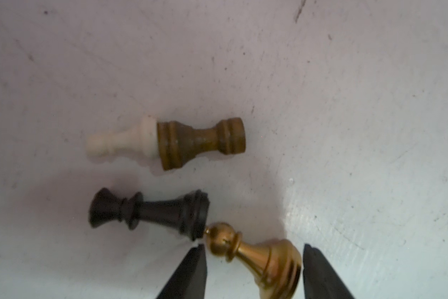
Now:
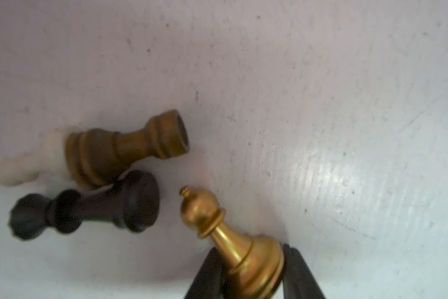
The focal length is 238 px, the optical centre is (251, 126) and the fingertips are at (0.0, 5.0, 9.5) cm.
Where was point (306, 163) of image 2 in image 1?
[322, 177]
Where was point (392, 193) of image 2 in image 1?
[380, 212]
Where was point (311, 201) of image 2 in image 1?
[321, 209]
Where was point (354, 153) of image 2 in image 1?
[357, 175]
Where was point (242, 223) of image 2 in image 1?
[264, 221]
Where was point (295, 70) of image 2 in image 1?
[326, 104]
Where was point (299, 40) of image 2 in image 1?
[332, 83]
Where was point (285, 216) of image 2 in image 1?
[299, 219]
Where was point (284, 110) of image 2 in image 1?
[313, 132]
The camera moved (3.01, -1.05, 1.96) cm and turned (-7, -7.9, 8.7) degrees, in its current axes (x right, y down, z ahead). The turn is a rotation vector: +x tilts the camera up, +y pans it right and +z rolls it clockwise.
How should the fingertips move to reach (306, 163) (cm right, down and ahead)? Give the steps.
In image 1: (322, 177)
Lens distortion: small
With the camera's turn undone = (322, 177) rotated by (7, 7.9, -8.7) degrees = (363, 135)
Disparity in x = 363 − 306 = 57 px
Pixels from centre = 363 − 251 = 112 px
Depth = (focal length × move right − pixels from centre × move ahead) / disparity = (238 × 3.01 − 112 × 1.96) / 57 = (716.38 − 219.52) / 57 = 496.86 / 57 = 8.7 cm
Right of the camera ≈ 2.0 cm
Down from the camera ≈ 1.2 cm
Offset = (right, down, depth) − fingertips = (2.0, 1.2, 8.7) − (0.0, 5.0, 9.5) = (2.0, -3.8, -0.8) cm
Would the fingertips close on that exact spot? no
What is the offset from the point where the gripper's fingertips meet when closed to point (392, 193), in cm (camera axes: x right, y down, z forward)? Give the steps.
In image 1: (380, 212)
Lens distortion: small
With the camera's turn undone = (380, 212) rotated by (7, 7.9, -8.7) degrees = (431, 163)
Disparity in x = 431 − 392 = 39 px
Pixels from centre = 431 − 251 = 180 px
Depth = (focal length × move right − pixels from centre × move ahead) / disparity = (238 × 3.01 − 180 × 1.96) / 39 = (716.38 − 352.8) / 39 = 363.58 / 39 = 9.3 cm
Right of the camera = (x − centre x) × depth / focal length = (392 − 251) × 9.3 / 238 = 5.5 cm
Down from the camera = (y − centre y) × depth / focal length = (193 − 126) × 9.3 / 238 = 2.6 cm
Offset = (right, down, depth) − fingertips = (5.5, 2.6, 9.3) − (0.0, 5.0, 9.5) = (5.5, -2.4, -0.2) cm
Would the fingertips close on that exact spot? no
